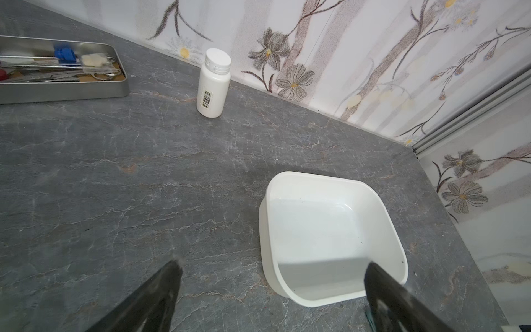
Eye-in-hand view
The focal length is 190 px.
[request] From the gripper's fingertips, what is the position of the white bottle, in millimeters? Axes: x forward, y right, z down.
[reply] (208, -90, -185)
